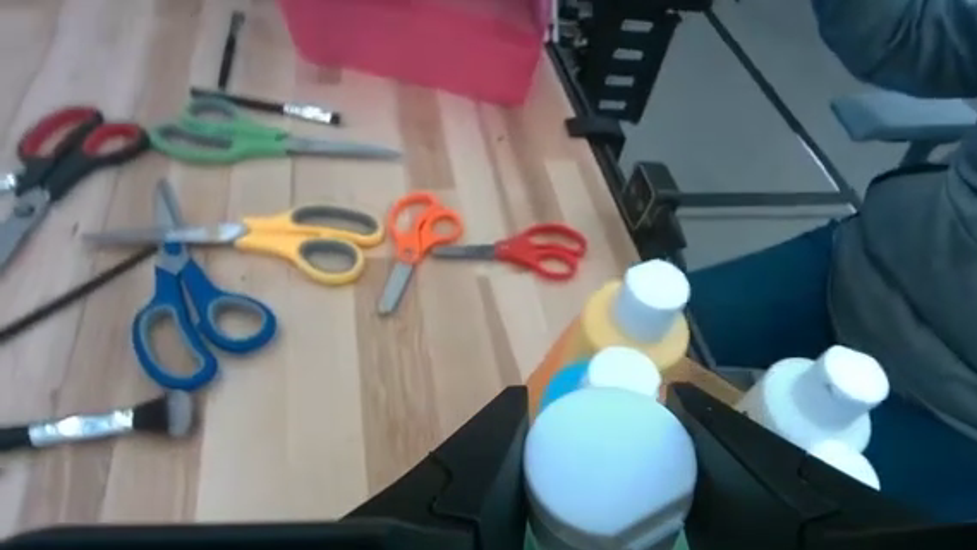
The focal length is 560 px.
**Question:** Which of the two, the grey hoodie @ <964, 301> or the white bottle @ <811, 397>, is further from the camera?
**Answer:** grey hoodie

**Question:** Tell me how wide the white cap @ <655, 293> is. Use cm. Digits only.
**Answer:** 2.5

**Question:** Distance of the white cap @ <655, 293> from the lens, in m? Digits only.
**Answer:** 0.226

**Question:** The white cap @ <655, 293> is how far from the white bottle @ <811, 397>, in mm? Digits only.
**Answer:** 77

